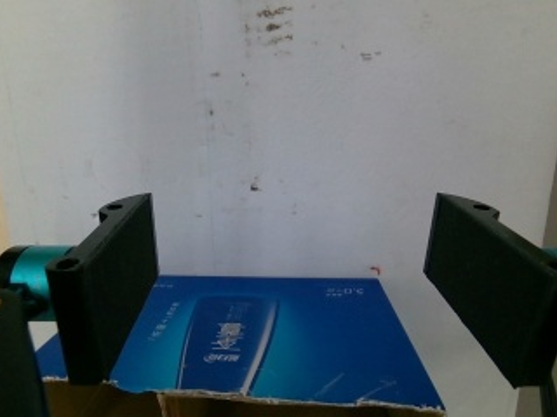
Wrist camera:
[request] depth check: pixel [220, 370] vs pixel [162, 313], which is farther
[reply] pixel [162, 313]
[request] please estimate depth for pixel [225, 214]
Give it in millimetres. Number only.
[reply] 342
[request] Let me know whether pixel [72, 188] is farther from the camera than 100 mm.
[reply] yes
[request] For this image, is pixel [314, 42] less than 500 mm away from the camera?
[reply] yes
[request] Say how far pixel [314, 42] is from pixel [162, 313]. Give it in millimetres. Number only.
[reply] 248
[request] Check whether the distance from the camera to pixel [413, 225] is below 230 mm.
[reply] no
[request] Tell me the distance between pixel [220, 370] and pixel [141, 178]. Give it in millimetres. Number only.
[reply] 193
